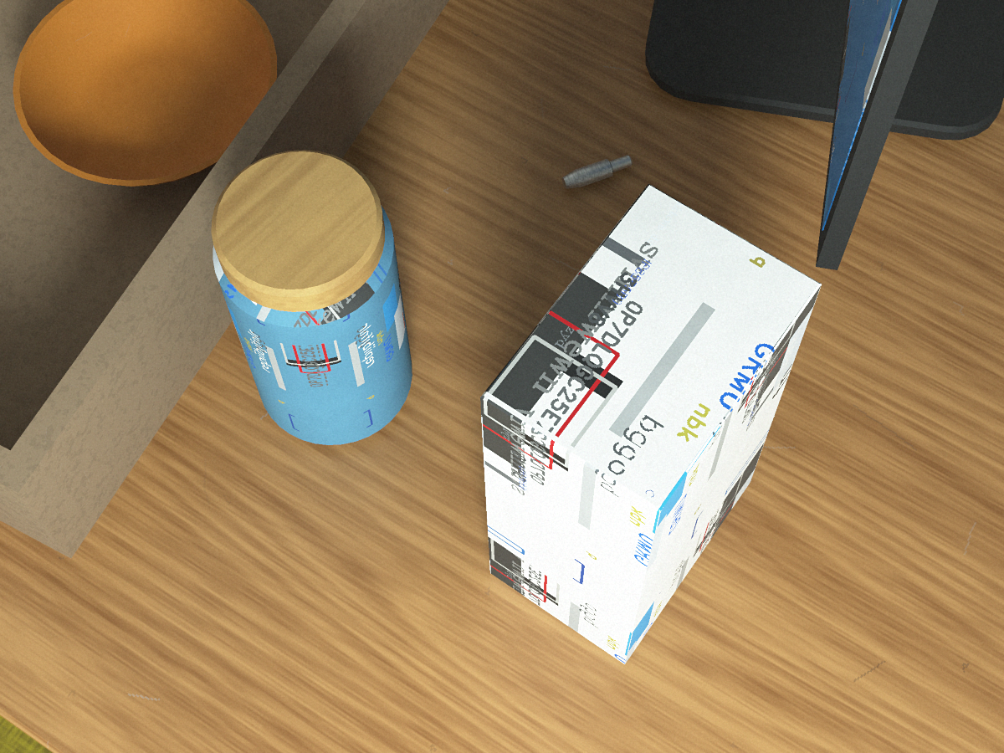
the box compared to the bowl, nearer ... the box
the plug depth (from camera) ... 714mm
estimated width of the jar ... 65mm
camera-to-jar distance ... 546mm
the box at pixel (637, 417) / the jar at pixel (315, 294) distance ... 134mm
